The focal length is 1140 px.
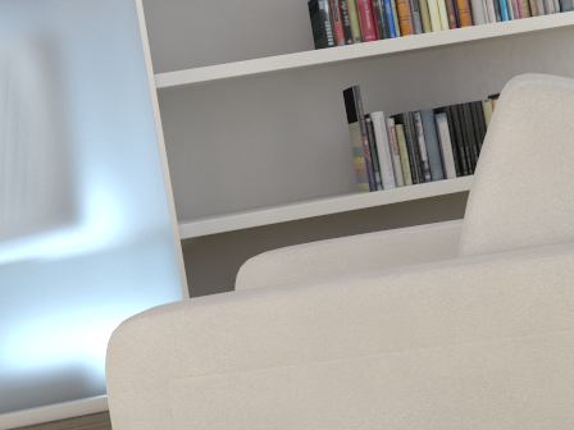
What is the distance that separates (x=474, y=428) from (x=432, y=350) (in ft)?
0.42

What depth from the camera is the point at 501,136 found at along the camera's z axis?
1812 mm

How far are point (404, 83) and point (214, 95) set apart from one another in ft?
2.20

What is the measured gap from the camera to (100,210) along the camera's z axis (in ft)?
10.5

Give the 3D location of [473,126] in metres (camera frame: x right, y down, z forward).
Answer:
(0.60, -0.29, 3.62)

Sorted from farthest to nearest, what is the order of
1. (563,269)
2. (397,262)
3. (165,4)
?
(165,4) → (397,262) → (563,269)

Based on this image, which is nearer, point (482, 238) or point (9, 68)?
point (482, 238)

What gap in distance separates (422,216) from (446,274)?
7.60 feet

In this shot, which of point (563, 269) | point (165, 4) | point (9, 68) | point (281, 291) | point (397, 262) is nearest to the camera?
point (563, 269)

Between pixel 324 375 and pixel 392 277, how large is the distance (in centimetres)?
18

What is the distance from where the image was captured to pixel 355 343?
1.74 meters

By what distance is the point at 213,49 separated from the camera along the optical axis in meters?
3.90

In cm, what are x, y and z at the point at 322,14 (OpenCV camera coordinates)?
(11, -63, 352)

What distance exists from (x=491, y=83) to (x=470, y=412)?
2.47 m

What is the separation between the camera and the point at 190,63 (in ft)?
12.8

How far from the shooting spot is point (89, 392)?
322 cm

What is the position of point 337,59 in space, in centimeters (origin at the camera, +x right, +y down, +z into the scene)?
(16, -48, 349)

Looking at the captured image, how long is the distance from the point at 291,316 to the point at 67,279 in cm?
156

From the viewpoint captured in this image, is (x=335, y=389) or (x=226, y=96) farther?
(x=226, y=96)

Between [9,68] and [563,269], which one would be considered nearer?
[563,269]

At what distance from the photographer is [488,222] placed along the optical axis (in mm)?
1826

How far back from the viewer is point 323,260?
255cm

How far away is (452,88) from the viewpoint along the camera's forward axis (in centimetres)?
401
